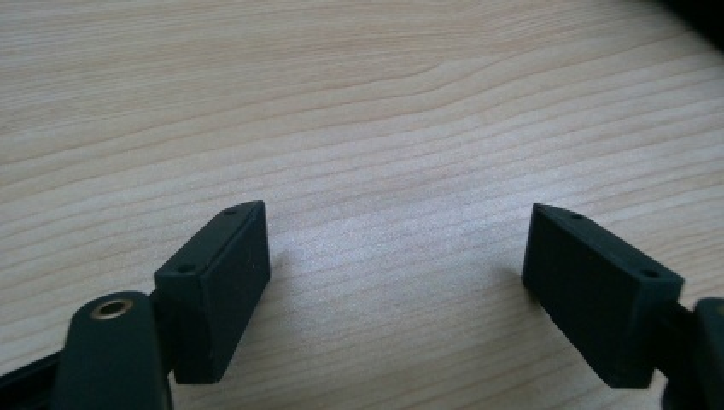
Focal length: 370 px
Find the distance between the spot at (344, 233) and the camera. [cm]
11.3
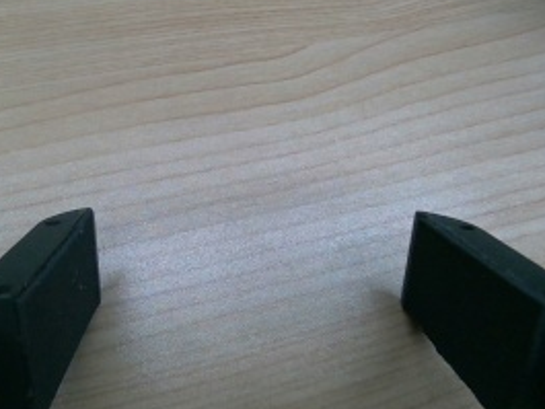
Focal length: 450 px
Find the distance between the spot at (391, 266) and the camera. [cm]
11.6
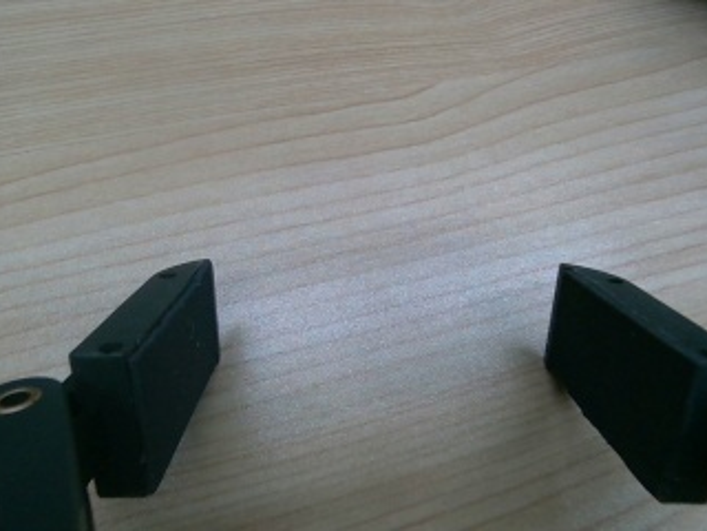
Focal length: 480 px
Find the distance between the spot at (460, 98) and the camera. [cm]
14.6
